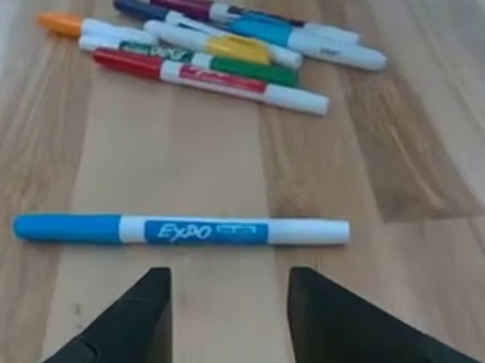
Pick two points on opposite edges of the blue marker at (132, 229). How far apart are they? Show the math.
Actual size ≈ 13.5 cm
Edges: (14, 227), (349, 233)
Size in the image = sqrt((349 - 14)^2 + (233 - 227)^2) = 335 px
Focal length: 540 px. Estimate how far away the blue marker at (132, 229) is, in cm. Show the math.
Distance from the camera = focal length * actual size / size in the image = 540 * 13.5 / 335 = 21.8 cm
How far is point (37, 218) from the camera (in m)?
0.23
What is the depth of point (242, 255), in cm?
21.3
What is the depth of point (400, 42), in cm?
29.0
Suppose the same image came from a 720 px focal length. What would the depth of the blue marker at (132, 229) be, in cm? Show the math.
Distance from the camera = focal length * actual size / size in the image = 720 * 13.5 / 335 = 29.0 cm
